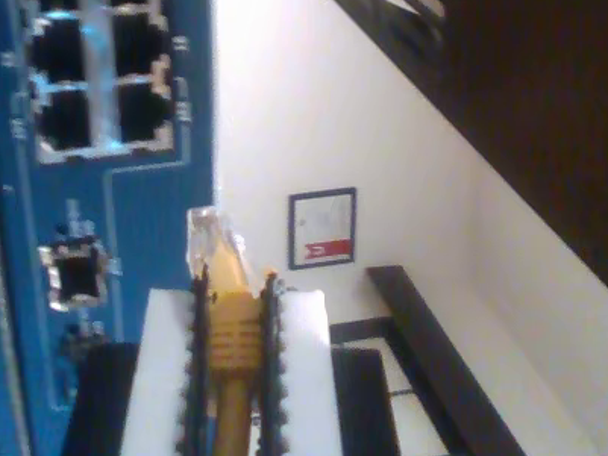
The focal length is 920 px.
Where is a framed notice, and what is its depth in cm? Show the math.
Position in the image: (319, 215)
Opposite edges: (288, 228), (355, 228)
Span in the image = 355 - 288 = 67 px
True span ≈ 29.4 cm
Distance = focal length × true span / span in the image = 920 × 29.4 / 67 = 403.7 cm
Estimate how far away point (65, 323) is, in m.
0.193
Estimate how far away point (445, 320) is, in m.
3.918
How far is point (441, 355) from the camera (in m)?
3.730
